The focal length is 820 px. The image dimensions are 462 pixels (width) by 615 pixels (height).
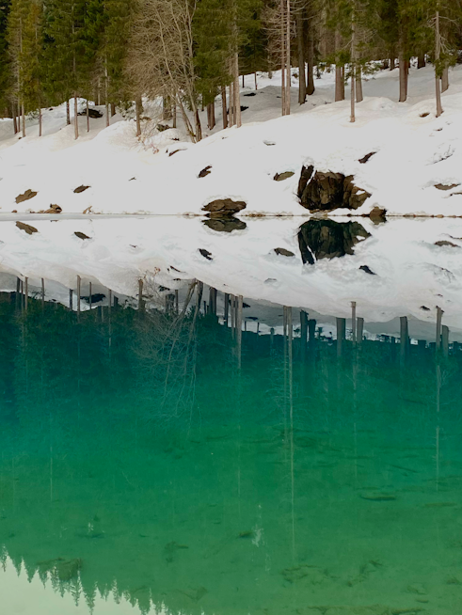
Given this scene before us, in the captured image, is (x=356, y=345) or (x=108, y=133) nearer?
(x=356, y=345)

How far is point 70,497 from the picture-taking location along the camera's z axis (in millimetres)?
6285

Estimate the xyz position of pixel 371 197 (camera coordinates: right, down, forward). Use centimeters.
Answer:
(604, -474, 3499)

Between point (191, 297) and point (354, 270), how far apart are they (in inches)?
189

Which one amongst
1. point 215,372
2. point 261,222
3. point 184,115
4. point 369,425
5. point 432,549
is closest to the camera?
point 432,549

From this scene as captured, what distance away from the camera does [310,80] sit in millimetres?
48210

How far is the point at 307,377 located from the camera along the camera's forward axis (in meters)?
9.87

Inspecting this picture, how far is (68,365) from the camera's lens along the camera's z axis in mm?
10783

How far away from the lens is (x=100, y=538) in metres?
5.54

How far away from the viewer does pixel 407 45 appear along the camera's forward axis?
4066 centimetres

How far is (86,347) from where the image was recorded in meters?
11.7

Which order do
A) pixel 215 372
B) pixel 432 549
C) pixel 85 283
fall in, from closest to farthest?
pixel 432 549
pixel 215 372
pixel 85 283

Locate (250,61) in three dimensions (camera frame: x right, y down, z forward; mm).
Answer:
(1209, -15023, 48705)

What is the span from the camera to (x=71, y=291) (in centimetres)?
1650

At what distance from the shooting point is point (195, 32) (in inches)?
1749

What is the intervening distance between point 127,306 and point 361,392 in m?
6.56

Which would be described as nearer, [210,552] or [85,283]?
[210,552]

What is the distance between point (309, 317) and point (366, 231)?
1604 cm

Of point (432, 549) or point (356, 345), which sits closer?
point (432, 549)

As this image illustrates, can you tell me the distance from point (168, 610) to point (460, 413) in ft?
15.1

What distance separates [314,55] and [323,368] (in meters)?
42.5

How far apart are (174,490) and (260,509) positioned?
0.75 meters

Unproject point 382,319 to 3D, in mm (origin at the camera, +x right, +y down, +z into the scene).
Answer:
(2383, 170, 12974)
